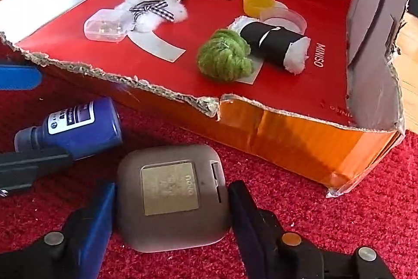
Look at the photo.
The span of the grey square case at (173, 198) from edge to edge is 4.6 cm.
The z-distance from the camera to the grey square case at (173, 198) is 10.5 cm.
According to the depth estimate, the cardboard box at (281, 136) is 9.4 cm from the camera.
